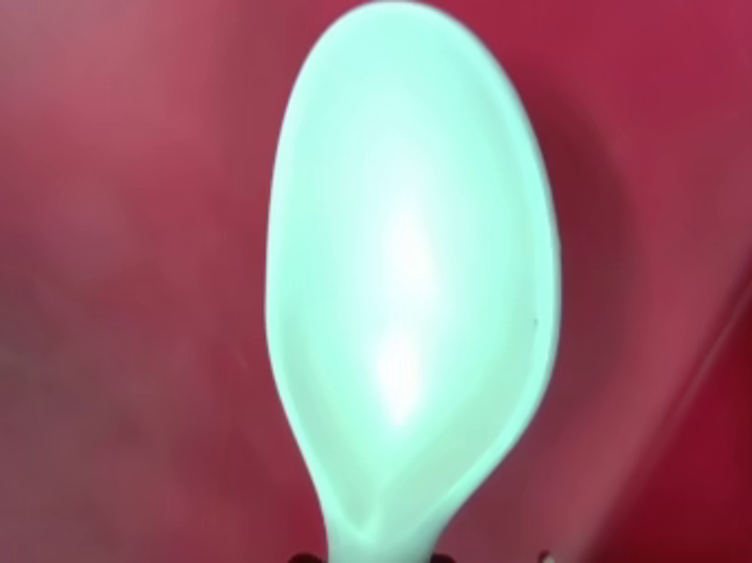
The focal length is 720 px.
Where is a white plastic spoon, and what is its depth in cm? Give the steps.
Pixel: (413, 242)
Endpoints: (273, 363), (551, 363)
Span in pixels = 551 − 273 = 278 px
Real span ≈ 3.4 cm
Distance = focal length × real span / span in pixels = 720 × 3.4 / 278 = 8.8 cm
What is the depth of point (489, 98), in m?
0.080
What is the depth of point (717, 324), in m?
0.094
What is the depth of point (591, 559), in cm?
10.5
